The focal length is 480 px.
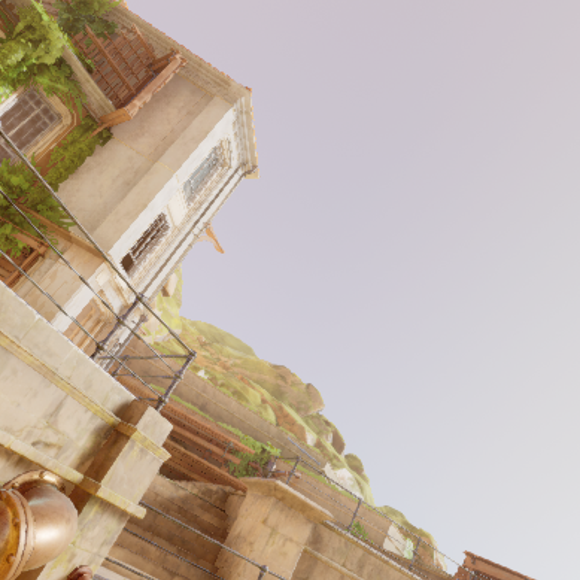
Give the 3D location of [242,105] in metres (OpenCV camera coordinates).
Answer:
(-1.73, -6.72, 18.82)

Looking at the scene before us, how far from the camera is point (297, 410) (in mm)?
31931

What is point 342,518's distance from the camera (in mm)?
17602

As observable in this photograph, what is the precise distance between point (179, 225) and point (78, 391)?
1407 cm

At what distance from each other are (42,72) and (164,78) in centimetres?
359

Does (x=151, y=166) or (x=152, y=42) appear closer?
(x=151, y=166)

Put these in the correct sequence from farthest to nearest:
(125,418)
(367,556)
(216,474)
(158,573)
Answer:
(216,474) → (367,556) → (158,573) → (125,418)

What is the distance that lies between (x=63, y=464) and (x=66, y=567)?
107 centimetres

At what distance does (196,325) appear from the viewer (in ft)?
125

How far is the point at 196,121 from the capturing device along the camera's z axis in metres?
17.7

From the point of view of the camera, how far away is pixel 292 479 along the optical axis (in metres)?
17.7

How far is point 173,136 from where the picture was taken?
1739 cm

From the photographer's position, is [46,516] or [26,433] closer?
[46,516]

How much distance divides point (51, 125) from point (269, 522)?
1365 cm

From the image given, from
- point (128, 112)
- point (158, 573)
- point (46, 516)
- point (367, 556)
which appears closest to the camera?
point (46, 516)

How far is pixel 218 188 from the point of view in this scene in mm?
19808

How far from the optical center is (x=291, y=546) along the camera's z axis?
884 centimetres

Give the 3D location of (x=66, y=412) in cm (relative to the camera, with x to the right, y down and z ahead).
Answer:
(-220, 123, 469)

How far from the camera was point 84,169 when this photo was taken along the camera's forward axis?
1581 cm

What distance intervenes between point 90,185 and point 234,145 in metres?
6.38

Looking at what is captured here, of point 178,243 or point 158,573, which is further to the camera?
point 178,243

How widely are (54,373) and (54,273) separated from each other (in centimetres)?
1027

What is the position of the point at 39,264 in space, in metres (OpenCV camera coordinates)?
(-7.03, -0.61, 13.96)
